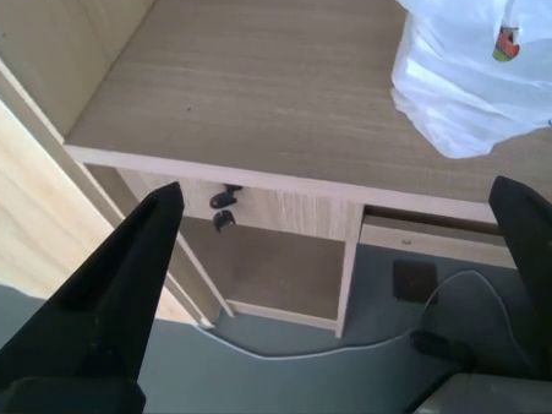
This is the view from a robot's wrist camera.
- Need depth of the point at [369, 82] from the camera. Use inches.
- 17.7in
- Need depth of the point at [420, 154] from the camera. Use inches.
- 15.4in
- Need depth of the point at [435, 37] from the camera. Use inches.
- 13.0in
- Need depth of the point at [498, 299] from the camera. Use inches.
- 39.6in
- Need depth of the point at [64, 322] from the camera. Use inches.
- 3.2in
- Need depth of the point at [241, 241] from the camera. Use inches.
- 39.9in
